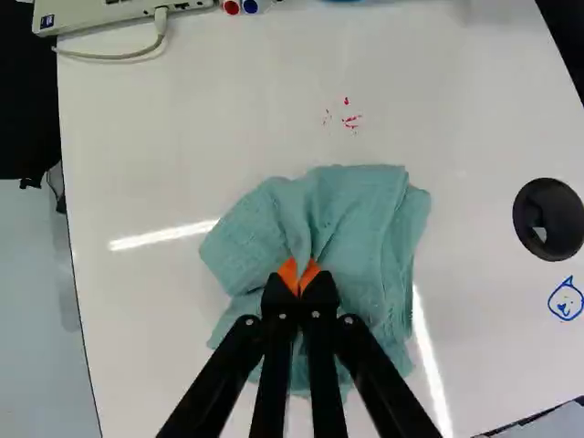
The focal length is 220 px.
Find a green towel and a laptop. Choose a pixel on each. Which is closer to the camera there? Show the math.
Green towel: pixel (268, 227), depth ≈ 20.9 cm
Laptop: pixel (78, 17), depth ≈ 24.0 cm
Comparison: 20.9 < 24.0
Closer to the camera: green towel
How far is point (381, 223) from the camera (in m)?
0.204
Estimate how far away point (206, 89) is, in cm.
24.3
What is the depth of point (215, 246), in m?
0.216
